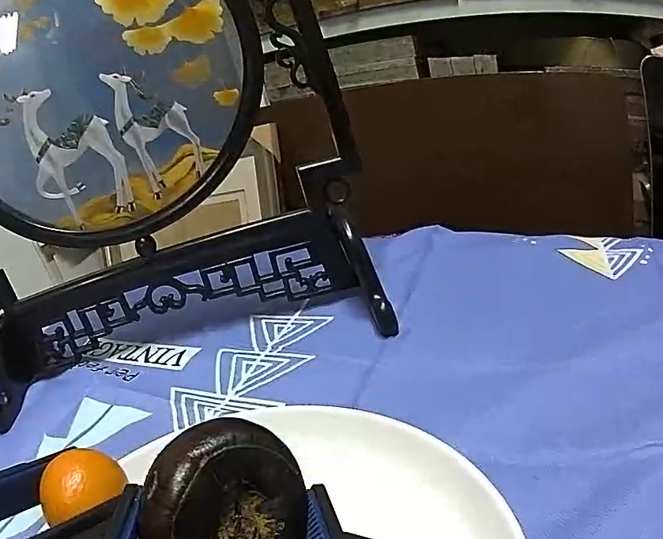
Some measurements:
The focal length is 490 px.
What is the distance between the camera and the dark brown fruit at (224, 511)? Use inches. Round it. 4 inches
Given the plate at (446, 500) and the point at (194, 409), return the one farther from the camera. The point at (194, 409)
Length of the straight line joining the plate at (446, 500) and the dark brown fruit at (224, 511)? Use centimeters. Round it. 15 centimeters
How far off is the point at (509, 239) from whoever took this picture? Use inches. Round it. 20 inches
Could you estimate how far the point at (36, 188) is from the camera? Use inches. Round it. 15 inches
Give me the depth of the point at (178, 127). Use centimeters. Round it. 38 centimeters
